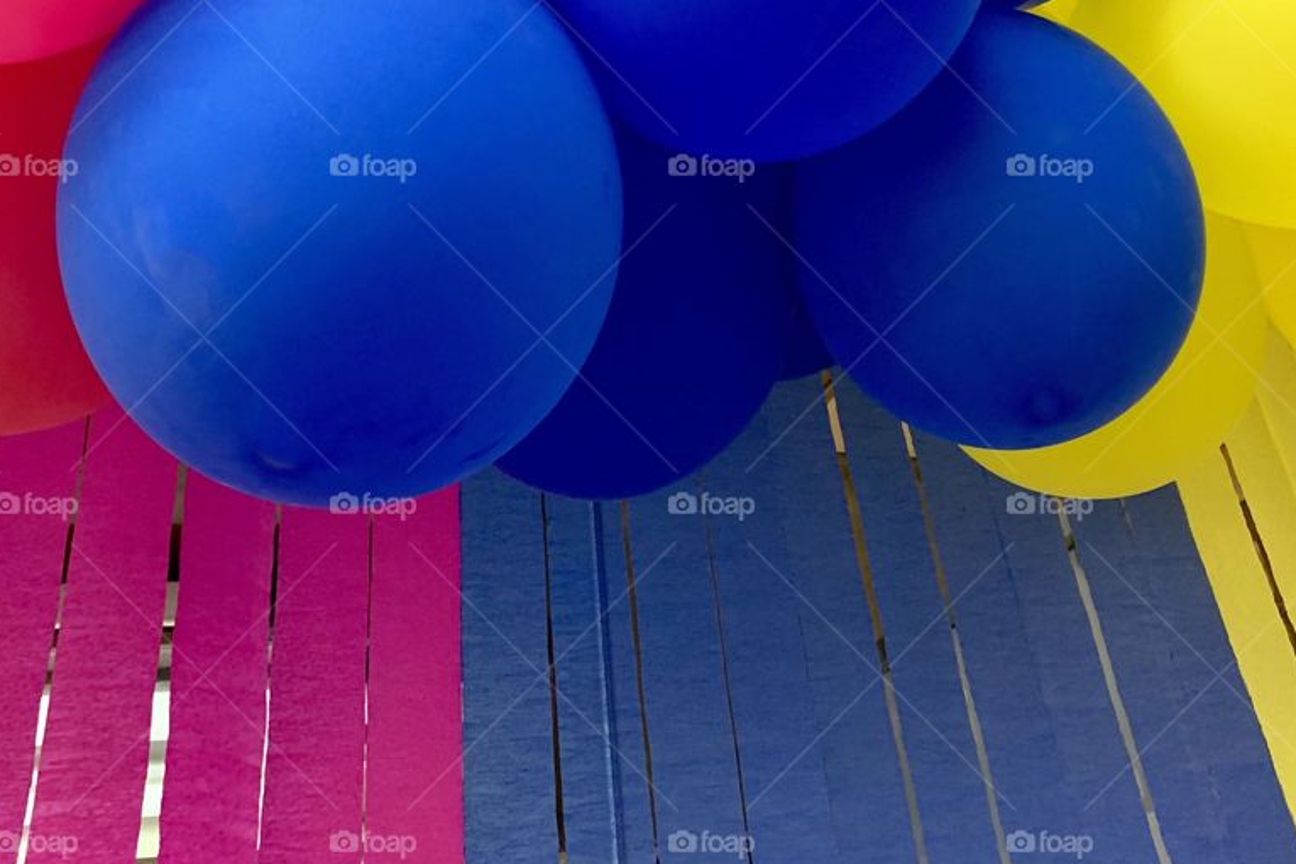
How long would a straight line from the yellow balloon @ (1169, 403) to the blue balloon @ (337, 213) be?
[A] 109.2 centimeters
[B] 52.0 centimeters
B
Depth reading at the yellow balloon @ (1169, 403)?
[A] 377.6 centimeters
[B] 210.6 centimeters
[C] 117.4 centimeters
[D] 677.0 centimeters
C
